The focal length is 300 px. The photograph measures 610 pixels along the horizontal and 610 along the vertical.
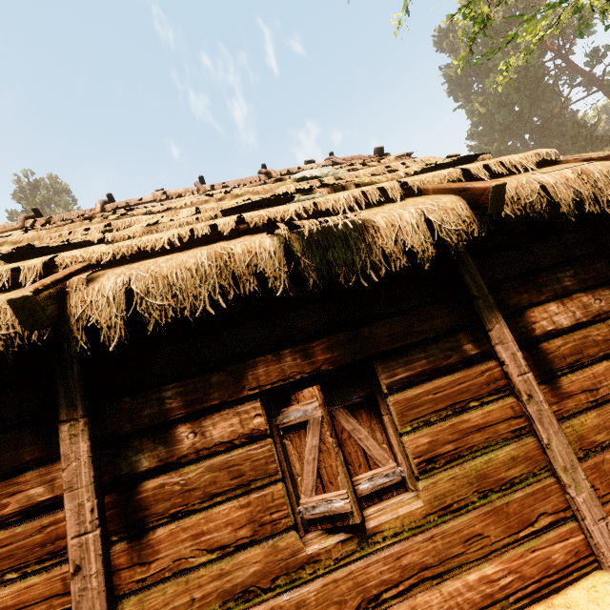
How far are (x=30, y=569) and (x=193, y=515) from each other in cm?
118

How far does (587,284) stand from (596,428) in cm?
156

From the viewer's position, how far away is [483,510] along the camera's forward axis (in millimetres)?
2652

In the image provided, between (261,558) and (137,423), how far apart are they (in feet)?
4.88

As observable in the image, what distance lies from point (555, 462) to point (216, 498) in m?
2.99

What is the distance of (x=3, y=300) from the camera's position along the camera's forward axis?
2.55 meters

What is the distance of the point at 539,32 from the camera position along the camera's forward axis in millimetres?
10758

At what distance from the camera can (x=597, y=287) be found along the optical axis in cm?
348

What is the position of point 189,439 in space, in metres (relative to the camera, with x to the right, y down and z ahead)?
(-1.00, 1.17, 2.64)

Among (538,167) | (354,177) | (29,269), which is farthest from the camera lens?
(354,177)

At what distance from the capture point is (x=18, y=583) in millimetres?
2264

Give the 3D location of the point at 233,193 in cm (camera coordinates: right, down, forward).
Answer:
(-130, -204, 560)

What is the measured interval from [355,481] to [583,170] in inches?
166

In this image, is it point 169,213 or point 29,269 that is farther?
point 169,213

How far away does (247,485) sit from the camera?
2566 millimetres

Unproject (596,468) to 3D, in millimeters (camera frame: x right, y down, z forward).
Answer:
(2702, 1517, 2830)

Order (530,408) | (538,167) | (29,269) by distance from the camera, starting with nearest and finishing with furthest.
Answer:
(530,408) → (29,269) → (538,167)

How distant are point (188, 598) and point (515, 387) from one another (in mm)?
3304

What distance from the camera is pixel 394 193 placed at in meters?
3.67

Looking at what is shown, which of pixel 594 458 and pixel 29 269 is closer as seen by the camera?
pixel 594 458

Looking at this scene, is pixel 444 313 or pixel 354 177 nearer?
pixel 444 313

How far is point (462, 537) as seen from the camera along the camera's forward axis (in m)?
2.57

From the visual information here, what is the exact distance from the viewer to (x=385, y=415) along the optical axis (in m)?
2.92
